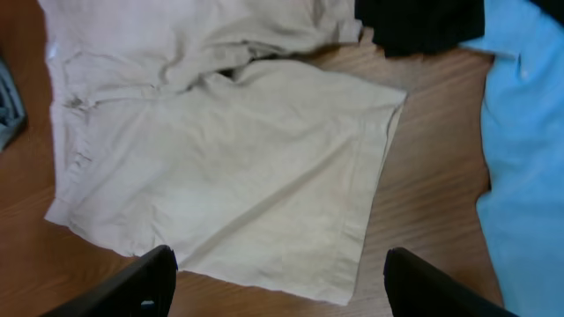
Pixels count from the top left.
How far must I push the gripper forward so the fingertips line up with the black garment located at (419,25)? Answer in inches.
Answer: 9 inches
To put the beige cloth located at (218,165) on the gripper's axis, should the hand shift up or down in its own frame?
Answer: down
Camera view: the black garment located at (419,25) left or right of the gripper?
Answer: right
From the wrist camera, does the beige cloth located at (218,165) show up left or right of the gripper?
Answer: left
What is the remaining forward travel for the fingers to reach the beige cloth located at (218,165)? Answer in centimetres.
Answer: 28 centimetres
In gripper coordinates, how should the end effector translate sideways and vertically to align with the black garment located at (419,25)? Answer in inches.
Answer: right: 5 inches / up: 3 inches
